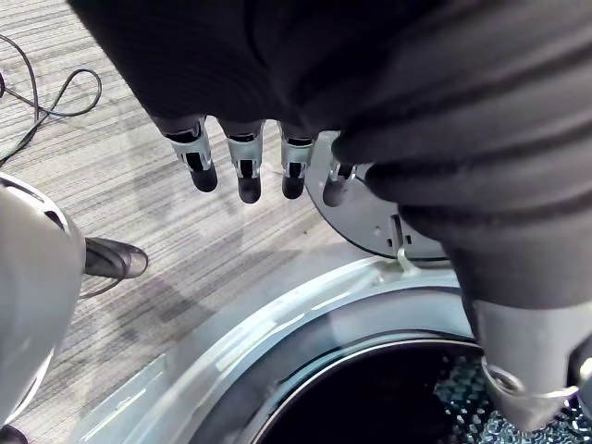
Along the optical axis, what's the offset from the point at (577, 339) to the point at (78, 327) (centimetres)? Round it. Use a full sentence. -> Along the optical axis, the point at (78, 327) is offset behind the point at (577, 339) by 42cm.
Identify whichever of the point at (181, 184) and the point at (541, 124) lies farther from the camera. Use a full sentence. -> Comparing the point at (181, 184) with the point at (541, 124), the object at greater depth is the point at (181, 184).
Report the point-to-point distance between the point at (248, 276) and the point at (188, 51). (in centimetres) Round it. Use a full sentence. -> The point at (188, 51) lies at a distance from the point at (248, 276) of about 58cm.
